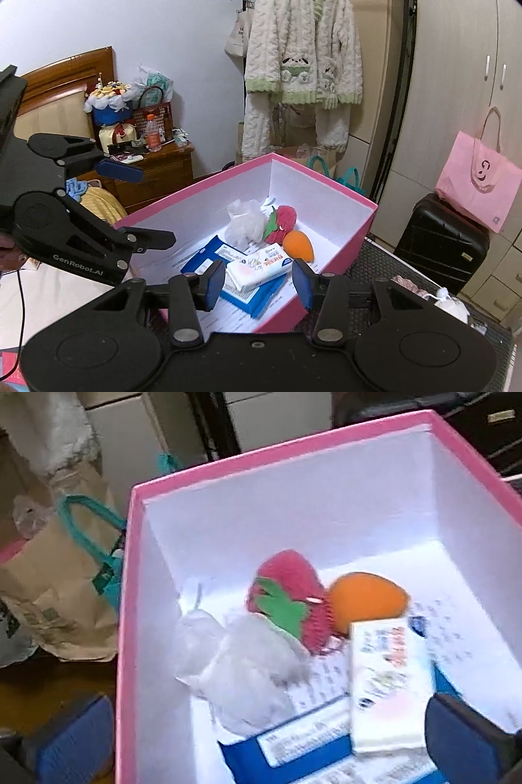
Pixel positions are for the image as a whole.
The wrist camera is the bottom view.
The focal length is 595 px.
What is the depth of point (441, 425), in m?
0.357
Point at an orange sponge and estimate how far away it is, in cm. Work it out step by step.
Location: (367, 597)
Edges: (330, 610), (399, 585)
Apparent size = sqrt((399 - 330)**2 + (610 - 585)**2) = 73 px
True size ~ 4.7 cm
Distance = focal length * true size / apparent size = 595 * 4.7 / 73 = 38.3 cm
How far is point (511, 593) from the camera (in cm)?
31.1
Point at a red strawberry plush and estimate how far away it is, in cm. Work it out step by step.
Location: (292, 593)
Edges: (257, 570), (332, 622)
Apparent size = sqrt((332 - 257)**2 + (622 - 570)**2) = 91 px
True size ~ 5.6 cm
Distance = focal length * true size / apparent size = 595 * 5.6 / 91 = 36.6 cm
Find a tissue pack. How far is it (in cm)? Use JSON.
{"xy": [391, 689], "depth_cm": 29.2}
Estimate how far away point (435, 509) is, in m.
0.412
